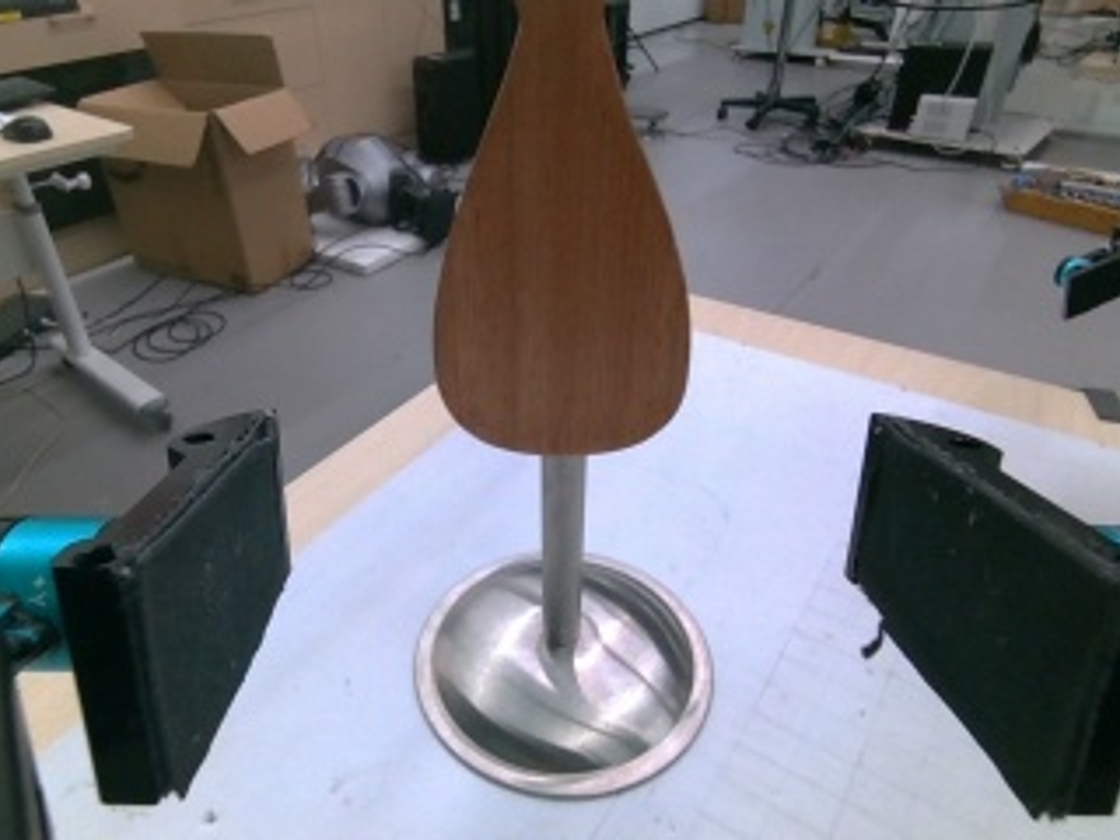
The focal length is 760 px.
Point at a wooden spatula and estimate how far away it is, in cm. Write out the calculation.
Position in the image: (561, 306)
Opposite edges: (456, 227), (666, 227)
Size in the image = 666 − 456 = 210 px
Real size ≈ 5.6 cm
Distance = focal length × real size ÷ size in the image = 760 × 5.6 ÷ 210 = 20.3 cm
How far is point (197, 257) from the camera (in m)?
2.261
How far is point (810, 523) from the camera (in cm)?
46.4
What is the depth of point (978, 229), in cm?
248.4
